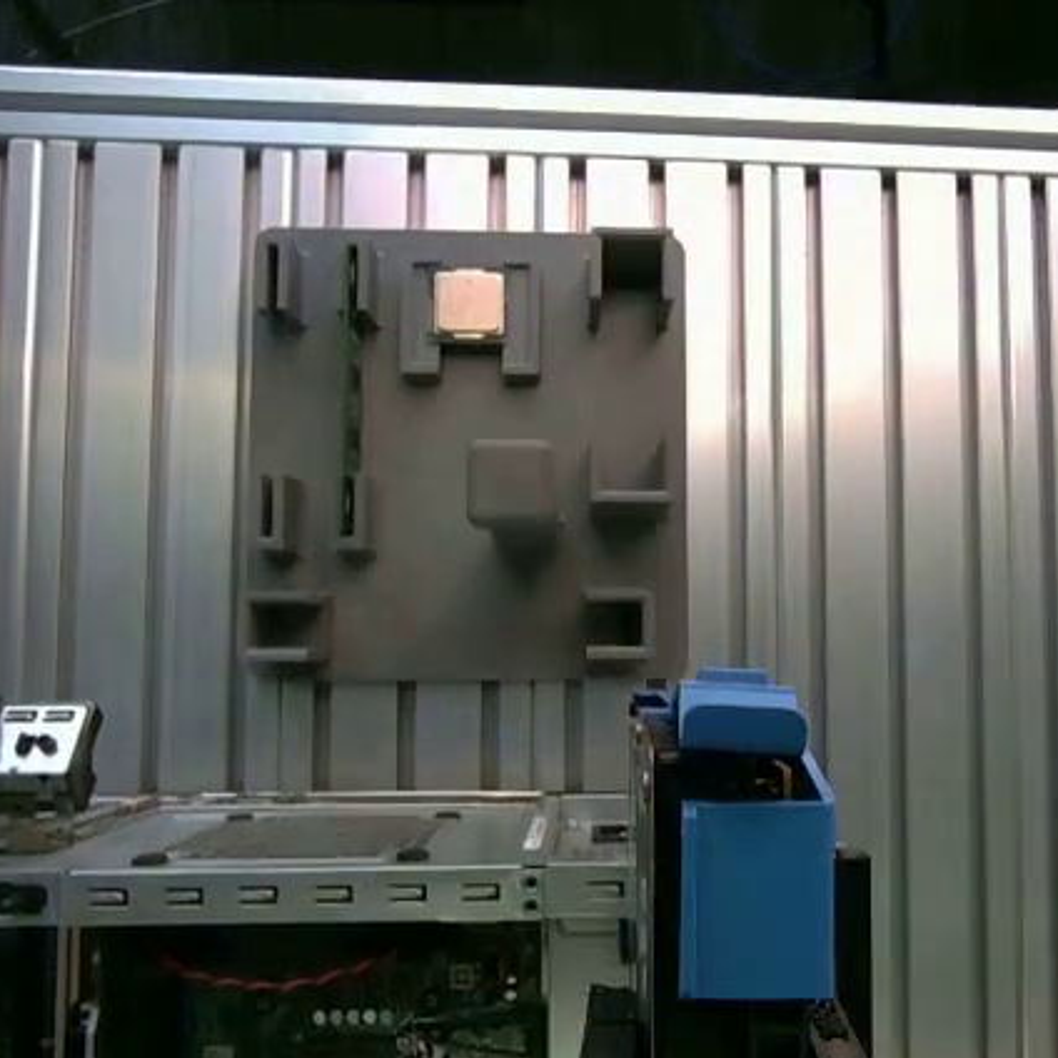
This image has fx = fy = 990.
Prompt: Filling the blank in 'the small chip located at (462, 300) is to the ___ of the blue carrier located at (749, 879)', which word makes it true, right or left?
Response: left

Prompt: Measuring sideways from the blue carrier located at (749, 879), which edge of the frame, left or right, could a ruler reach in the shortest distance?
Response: right

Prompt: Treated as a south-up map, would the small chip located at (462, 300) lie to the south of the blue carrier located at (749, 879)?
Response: yes

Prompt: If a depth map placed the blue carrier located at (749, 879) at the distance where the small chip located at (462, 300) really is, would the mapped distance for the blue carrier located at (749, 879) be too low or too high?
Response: too high

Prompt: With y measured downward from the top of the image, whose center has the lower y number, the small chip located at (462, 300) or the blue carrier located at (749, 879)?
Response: the small chip

